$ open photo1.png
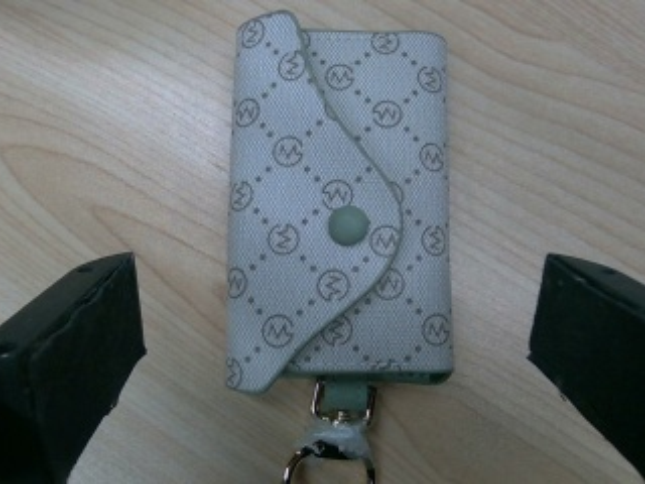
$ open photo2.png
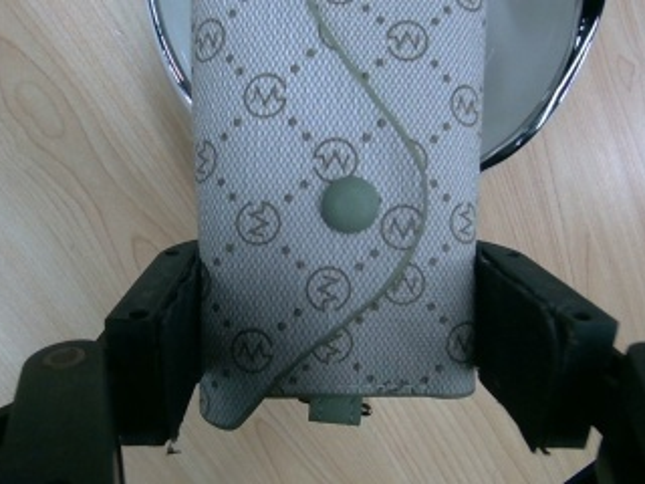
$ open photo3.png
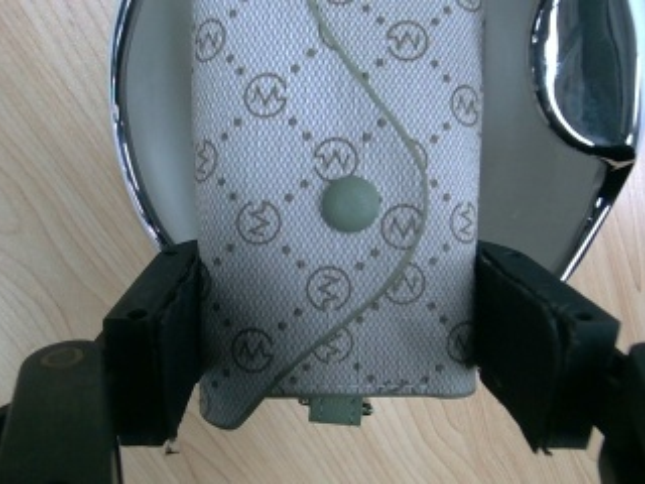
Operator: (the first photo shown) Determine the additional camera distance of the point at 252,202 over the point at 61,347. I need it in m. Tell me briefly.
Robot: 0.058 m.
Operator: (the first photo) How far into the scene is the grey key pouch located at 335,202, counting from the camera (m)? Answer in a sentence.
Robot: It's 0.117 m away.
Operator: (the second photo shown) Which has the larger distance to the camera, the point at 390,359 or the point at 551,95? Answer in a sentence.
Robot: The point at 551,95 is farther.
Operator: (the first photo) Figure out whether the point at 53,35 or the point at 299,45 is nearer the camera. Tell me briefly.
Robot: Going with the point at 299,45.
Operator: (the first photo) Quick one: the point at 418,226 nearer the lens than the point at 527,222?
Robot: Yes
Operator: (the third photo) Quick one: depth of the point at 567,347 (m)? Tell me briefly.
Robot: Estimated at 0.064 m.
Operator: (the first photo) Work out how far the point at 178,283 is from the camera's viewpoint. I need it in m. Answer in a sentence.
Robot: It's about 0.138 m away.
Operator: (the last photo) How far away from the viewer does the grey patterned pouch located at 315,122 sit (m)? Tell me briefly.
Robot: Close to 0.073 m.
